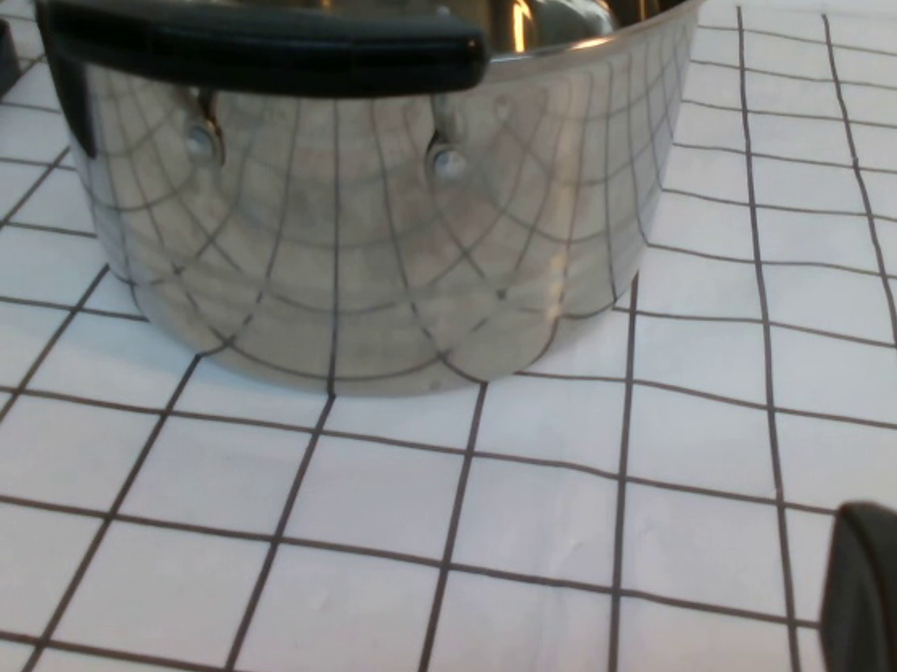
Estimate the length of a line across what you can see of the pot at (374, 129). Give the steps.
Physical span ~ 18.2 cm
Opposite edges: (73, 148), (669, 148)
Apparent span = 669 - 73 = 596 px
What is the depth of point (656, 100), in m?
0.29
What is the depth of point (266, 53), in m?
0.17
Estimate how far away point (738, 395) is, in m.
0.33
